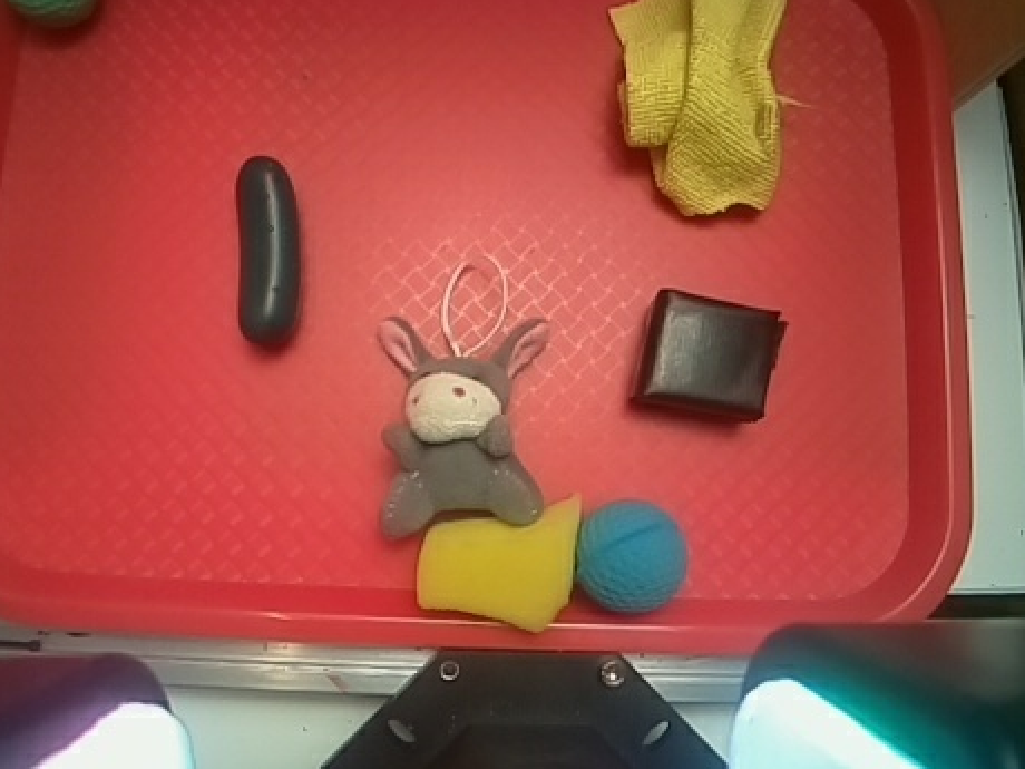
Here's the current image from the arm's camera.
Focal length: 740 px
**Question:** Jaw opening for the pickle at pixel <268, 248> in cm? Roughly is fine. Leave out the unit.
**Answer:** 2

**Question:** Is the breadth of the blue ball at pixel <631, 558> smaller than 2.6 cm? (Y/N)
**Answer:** N.

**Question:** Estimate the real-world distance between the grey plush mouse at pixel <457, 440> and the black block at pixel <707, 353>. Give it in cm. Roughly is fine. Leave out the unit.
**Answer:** 10

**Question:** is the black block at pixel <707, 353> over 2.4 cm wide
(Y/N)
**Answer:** Y.

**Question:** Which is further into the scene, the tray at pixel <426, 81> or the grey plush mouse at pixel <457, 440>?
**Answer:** tray

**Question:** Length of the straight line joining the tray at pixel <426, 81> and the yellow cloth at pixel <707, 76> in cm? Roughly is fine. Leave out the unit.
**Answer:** 11

